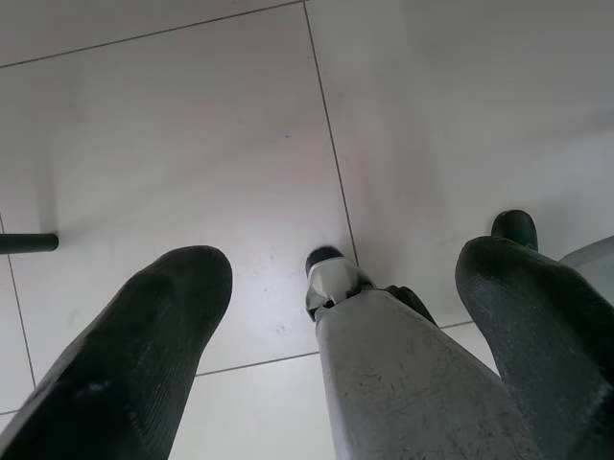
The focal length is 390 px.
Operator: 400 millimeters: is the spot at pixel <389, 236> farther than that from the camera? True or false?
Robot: True
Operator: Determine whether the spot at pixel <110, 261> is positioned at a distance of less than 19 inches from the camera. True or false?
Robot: False
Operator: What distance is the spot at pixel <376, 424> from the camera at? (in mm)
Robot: Approx. 123 millimeters
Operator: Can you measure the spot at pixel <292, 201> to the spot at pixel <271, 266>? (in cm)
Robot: Approx. 10.6 centimeters
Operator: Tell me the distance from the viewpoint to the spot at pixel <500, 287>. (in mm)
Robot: Approx. 82 millimeters
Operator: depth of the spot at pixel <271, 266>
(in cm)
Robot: Approx. 60.9 centimeters
